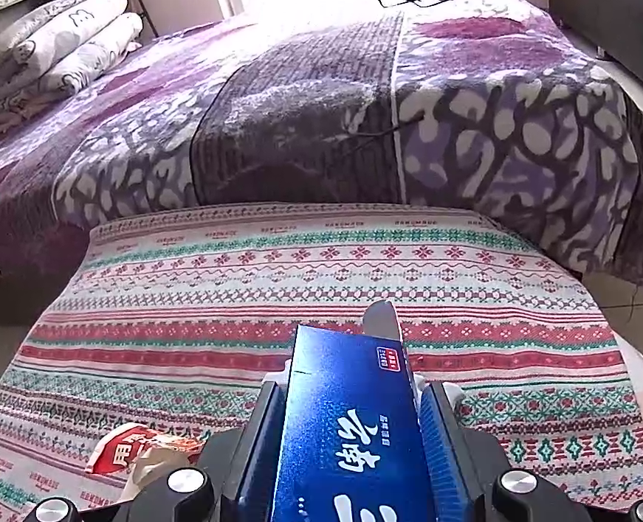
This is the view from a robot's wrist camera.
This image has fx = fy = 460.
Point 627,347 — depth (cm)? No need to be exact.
28
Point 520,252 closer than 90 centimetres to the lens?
yep
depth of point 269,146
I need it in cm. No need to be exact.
53
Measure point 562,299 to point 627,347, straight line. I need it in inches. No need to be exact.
3
